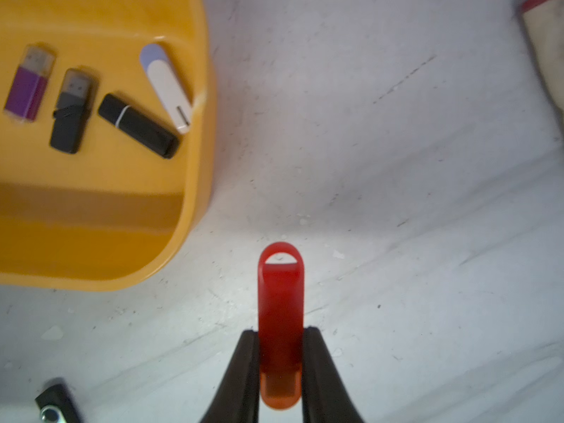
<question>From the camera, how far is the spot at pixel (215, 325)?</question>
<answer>about 189 millimeters</answer>
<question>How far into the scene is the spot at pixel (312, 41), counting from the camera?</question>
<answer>about 171 millimeters</answer>
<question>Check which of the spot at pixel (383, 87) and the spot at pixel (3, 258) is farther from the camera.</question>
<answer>the spot at pixel (383, 87)</answer>
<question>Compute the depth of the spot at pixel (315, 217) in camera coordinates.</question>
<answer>about 182 millimeters</answer>
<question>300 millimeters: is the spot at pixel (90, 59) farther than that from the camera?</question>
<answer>no</answer>
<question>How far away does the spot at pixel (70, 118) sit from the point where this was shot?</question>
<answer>about 164 millimeters</answer>
